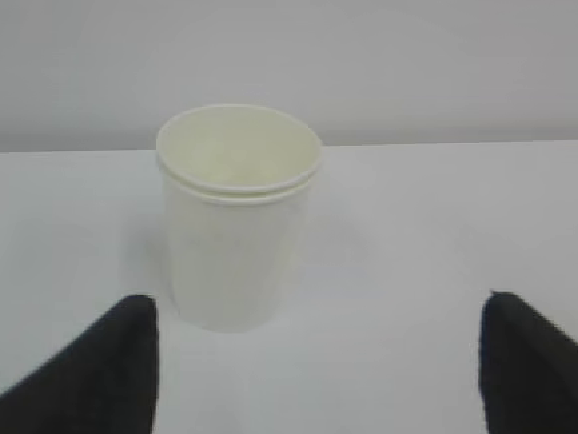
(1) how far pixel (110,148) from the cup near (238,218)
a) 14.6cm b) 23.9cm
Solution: b)
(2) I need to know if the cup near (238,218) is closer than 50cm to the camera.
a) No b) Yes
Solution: b)
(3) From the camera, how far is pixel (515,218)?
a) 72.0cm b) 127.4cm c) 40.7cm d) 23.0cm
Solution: c)
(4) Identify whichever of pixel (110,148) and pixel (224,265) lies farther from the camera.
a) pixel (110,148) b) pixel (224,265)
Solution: a)
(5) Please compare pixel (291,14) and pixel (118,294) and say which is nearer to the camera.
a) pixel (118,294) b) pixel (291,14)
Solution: a)
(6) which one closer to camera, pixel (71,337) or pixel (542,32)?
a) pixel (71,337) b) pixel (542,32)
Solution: a)
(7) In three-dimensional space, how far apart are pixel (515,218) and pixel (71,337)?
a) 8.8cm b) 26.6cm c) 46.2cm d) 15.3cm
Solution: b)
